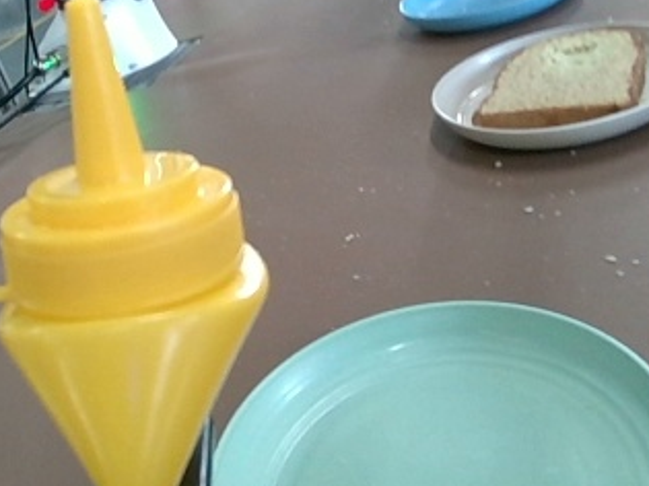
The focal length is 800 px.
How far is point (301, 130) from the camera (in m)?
0.75
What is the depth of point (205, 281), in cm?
11.7
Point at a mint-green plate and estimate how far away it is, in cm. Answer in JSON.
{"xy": [491, 433], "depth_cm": 35.6}
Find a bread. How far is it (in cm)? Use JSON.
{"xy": [573, 77], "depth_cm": 61.2}
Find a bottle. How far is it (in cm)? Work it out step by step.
Location: (139, 285)
Edge pixels: (8, 299), (229, 364)
Size in pixels = √((229 − 8)² + (364 − 299)²) = 230 px
Physical size ≈ 3.5 cm
Depth = focal length × physical size ÷ size in pixels = 800 × 3.5 ÷ 230 = 12.2 cm
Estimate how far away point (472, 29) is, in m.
0.84
